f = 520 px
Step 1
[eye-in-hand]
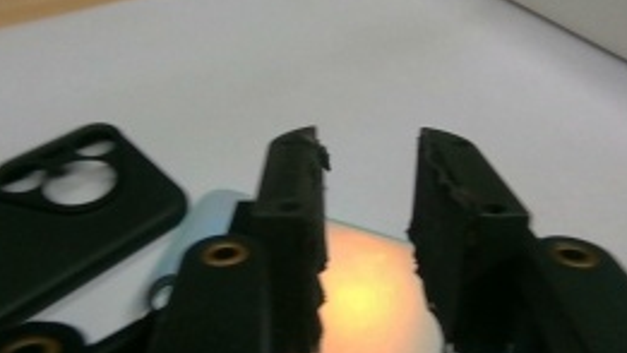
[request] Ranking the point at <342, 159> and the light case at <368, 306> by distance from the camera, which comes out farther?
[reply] the point at <342, 159>
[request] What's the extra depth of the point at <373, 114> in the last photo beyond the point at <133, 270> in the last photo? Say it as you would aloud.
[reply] three inches
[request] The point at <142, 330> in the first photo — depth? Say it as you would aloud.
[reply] three inches
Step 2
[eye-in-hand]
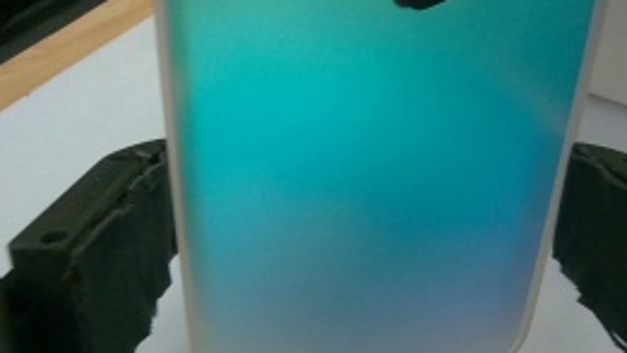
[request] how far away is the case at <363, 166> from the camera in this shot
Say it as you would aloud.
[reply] three inches
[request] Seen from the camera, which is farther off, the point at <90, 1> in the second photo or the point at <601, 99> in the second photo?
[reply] the point at <90, 1> in the second photo
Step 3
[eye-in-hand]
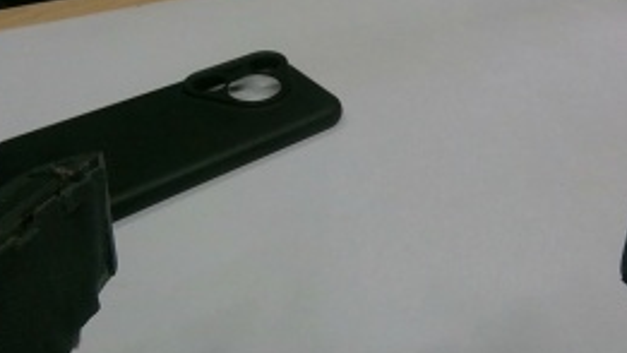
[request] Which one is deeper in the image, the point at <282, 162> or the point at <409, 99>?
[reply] the point at <409, 99>
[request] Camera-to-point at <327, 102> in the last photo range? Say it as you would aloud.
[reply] eleven inches
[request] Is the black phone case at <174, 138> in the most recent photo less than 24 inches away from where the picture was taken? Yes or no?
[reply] yes
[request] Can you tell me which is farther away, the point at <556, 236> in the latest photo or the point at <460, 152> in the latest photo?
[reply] the point at <460, 152> in the latest photo
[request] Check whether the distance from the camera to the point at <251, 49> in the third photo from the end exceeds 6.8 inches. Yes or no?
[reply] yes
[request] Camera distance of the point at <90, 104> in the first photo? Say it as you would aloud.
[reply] eleven inches
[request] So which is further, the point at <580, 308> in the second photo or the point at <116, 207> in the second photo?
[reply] the point at <580, 308> in the second photo
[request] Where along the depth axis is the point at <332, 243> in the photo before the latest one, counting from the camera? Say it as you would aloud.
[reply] three inches
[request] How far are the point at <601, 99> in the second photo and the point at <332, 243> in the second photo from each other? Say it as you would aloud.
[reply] ten inches
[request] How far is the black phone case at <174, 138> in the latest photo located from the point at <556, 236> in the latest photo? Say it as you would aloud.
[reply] seven inches
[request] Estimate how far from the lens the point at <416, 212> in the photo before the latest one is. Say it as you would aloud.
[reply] three inches
